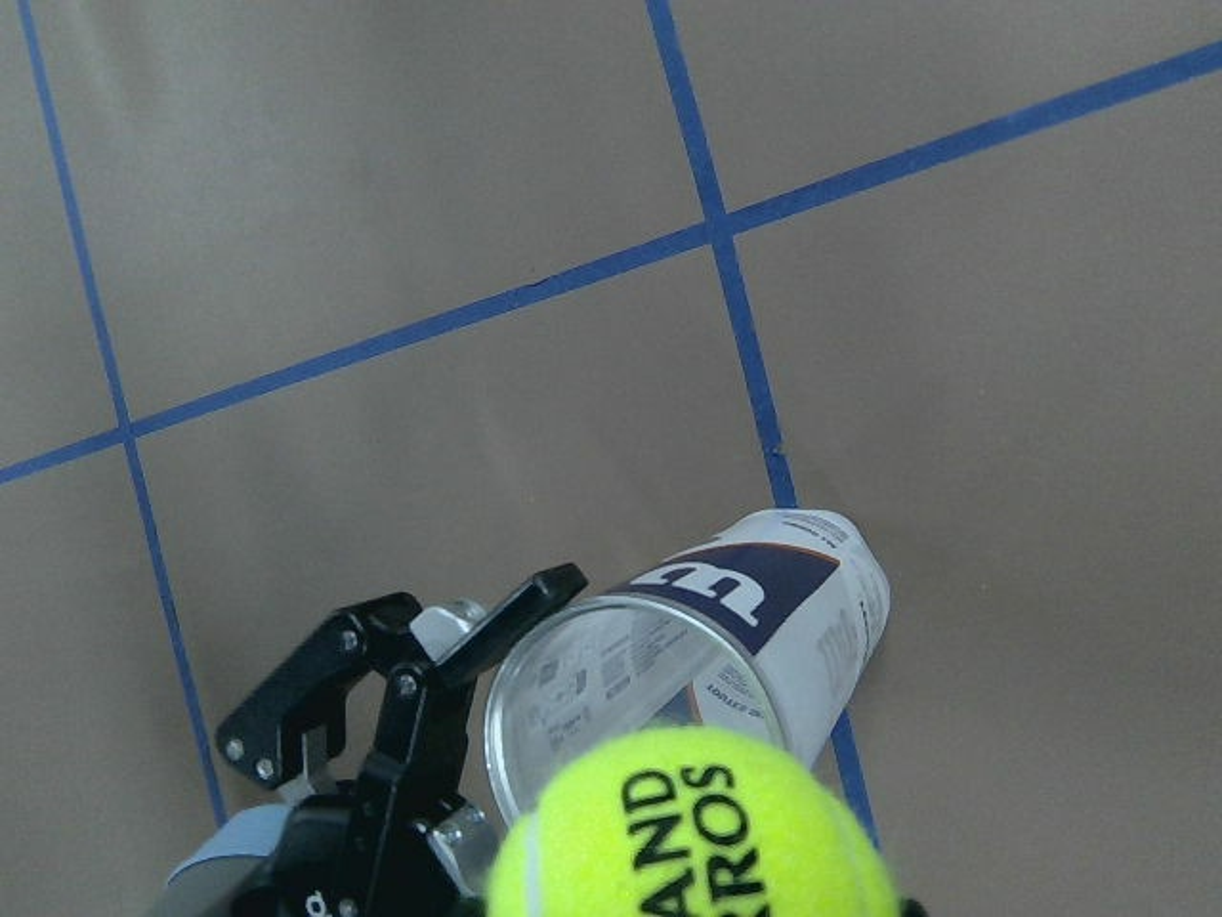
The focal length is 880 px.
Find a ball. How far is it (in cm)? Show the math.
Location: (697, 831)
Edge pixels: (516, 821), (856, 821)
Apparent size = 856 − 516 = 340 px
Actual size ≈ 5.2 cm
Distance = focal length × actual size / apparent size = 880 × 5.2 / 340 = 13.5 cm
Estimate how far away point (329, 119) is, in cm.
46.4
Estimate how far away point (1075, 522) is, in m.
0.347
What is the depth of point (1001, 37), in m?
0.341
